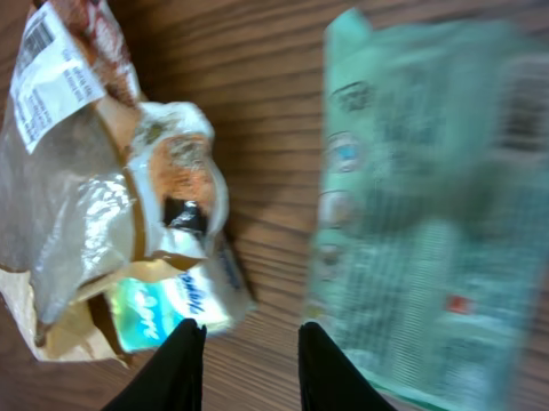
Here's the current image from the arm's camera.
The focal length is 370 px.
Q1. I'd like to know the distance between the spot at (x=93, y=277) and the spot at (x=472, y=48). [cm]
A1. 15.5 cm

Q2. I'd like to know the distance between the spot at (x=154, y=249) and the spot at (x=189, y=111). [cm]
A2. 5.4 cm

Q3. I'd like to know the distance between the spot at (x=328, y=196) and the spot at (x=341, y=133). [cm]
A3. 2.5 cm

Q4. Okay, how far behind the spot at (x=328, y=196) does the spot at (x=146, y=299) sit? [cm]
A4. 2.5 cm

